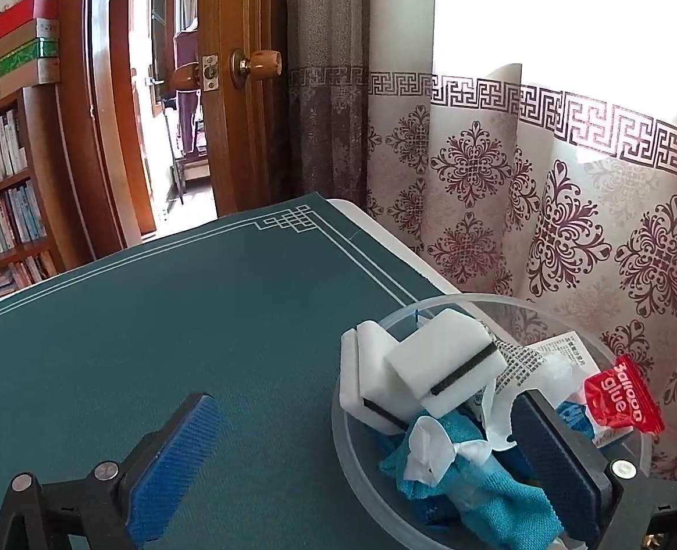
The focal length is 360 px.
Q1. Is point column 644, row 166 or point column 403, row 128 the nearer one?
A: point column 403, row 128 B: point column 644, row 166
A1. B

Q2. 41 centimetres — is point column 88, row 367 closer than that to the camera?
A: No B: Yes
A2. B

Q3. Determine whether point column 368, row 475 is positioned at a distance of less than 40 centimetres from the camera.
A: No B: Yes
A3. B

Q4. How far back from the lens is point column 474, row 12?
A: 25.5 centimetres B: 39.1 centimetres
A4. B

